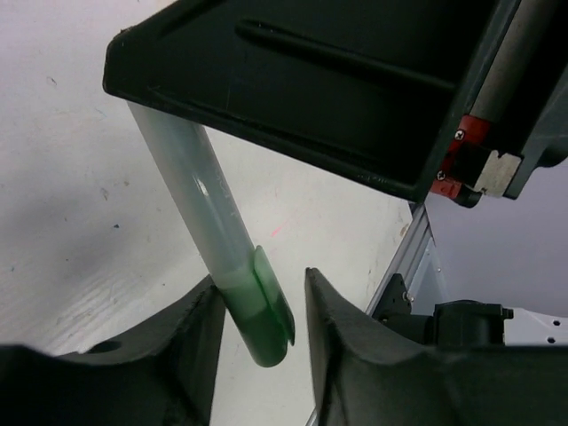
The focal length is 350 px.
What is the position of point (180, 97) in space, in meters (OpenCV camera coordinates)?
(-0.026, -0.029, 0.084)

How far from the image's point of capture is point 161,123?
93 mm

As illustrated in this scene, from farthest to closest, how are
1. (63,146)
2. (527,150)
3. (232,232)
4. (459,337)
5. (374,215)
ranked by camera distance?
(374,215) → (459,337) → (63,146) → (232,232) → (527,150)

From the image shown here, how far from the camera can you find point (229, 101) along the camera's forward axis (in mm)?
83

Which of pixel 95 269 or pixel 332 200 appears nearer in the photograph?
pixel 95 269

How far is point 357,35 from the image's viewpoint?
2.91 inches

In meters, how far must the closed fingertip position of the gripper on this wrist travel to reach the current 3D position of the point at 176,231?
0.114

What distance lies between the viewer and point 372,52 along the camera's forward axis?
74 mm

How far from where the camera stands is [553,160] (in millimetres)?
70

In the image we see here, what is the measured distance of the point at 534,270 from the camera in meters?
0.610

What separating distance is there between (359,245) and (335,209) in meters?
0.071

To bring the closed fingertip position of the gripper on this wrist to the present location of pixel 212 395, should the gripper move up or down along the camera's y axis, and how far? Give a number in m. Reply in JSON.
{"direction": "down", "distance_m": 0.033}

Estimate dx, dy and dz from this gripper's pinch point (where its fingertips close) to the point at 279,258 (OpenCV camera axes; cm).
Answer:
(-0.1, 1.5, 17.3)

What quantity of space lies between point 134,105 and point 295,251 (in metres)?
0.262

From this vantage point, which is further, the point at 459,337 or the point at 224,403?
the point at 459,337

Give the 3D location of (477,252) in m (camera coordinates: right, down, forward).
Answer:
(0.357, 0.070, 0.650)

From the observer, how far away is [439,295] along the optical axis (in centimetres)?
68.5

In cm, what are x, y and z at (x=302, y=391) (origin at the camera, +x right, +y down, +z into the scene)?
(1.2, 16.7, 32.6)

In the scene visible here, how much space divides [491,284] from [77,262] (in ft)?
2.317

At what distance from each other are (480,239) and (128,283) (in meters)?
0.623

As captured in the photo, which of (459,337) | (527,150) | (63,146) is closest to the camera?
(527,150)

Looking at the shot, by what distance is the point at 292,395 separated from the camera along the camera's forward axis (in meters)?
0.314

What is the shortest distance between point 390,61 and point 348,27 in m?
0.012

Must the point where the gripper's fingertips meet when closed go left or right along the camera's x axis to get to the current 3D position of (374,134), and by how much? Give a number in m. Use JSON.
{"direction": "right", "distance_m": 0.028}

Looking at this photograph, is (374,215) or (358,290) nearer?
(358,290)

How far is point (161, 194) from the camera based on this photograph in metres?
0.231

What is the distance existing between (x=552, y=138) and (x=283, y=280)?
27.2 centimetres
